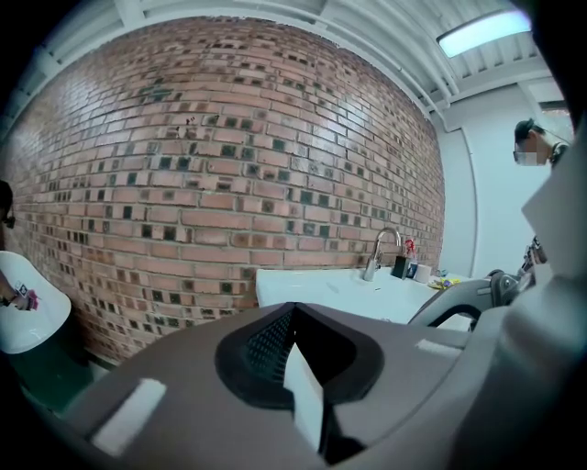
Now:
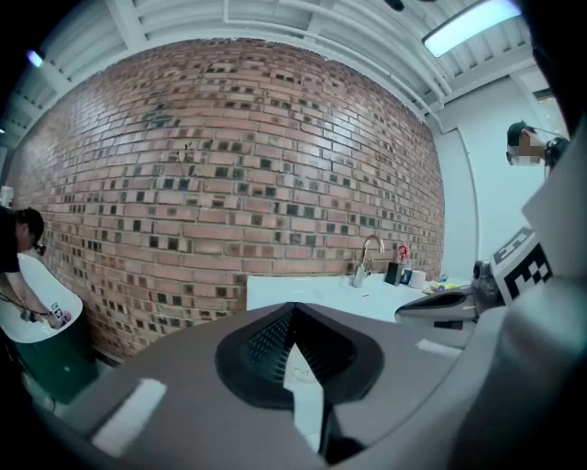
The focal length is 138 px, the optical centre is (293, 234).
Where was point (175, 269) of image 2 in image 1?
[172, 262]
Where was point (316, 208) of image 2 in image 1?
[331, 197]
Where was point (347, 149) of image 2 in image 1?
[360, 137]
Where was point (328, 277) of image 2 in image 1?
[340, 270]
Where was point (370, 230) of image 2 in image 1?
[380, 223]
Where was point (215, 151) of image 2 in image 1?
[221, 127]
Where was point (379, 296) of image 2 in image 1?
[389, 290]
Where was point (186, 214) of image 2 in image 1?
[186, 198]
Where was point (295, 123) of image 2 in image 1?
[310, 105]
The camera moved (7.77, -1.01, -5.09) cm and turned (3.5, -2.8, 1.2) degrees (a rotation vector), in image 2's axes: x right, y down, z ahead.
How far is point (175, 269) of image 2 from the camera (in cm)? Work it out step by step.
Match in image 1: (172, 262)
Lens distortion: too large to triangulate
Depth ≈ 45.0 cm
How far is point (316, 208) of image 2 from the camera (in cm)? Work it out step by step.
Match in image 1: (331, 197)
Lens distortion: small
With the camera's turn undone = (331, 197) rotated by (-3.5, 2.8, -1.2) degrees = (337, 205)
Parallax in x = 337 − 316 = 21 px
Pixels from centre = 337 − 293 = 44 px
Depth = (focal length × move right − pixels from centre × move ahead) ÷ parallax = (138 × 7.77 − 44 × (-5.09)) ÷ 21 = (1072.26 − (-223.96)) ÷ 21 = 1296.22 ÷ 21 = 61.7 cm
